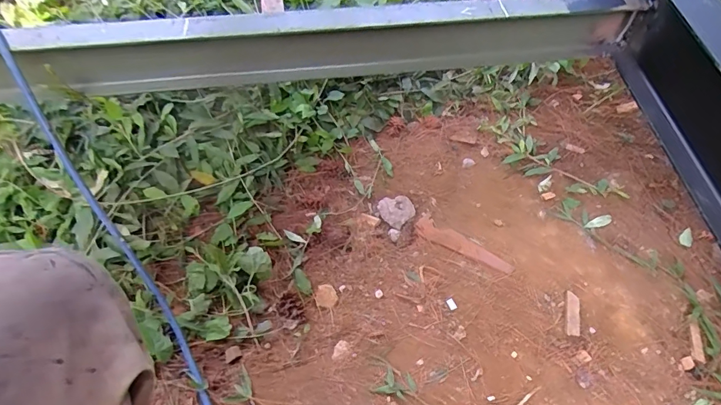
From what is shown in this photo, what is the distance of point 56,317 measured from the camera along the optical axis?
378 millimetres

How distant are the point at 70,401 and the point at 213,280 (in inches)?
15.52

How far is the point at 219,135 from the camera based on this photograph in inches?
35.55

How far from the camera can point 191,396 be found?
66.7 centimetres

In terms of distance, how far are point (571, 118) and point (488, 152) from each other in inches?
9.14

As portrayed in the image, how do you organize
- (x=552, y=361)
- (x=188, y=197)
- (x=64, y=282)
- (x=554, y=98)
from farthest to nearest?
(x=554, y=98), (x=188, y=197), (x=552, y=361), (x=64, y=282)

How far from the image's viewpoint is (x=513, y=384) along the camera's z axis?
0.62 meters

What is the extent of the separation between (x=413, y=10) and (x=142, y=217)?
24.26 inches

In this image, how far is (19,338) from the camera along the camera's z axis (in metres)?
0.36

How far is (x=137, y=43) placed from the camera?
68.7 cm

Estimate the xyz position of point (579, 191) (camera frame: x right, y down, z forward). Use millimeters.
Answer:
(430, -23, 808)

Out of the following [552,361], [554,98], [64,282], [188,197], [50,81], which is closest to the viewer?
[64,282]

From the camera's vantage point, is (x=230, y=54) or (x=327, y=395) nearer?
(x=327, y=395)

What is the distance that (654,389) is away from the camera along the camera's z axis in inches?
23.59

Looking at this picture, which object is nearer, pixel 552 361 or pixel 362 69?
pixel 552 361

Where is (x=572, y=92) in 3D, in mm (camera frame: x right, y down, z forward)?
(527, -274, 1030)

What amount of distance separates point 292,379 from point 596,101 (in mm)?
913

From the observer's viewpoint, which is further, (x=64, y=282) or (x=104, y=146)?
(x=104, y=146)

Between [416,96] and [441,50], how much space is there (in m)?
0.26

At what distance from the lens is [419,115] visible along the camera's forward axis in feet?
3.29

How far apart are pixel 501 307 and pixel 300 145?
0.53 metres

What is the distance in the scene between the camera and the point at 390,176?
0.91 m

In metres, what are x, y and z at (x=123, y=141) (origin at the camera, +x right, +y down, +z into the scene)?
(-0.439, -0.114, 0.842)
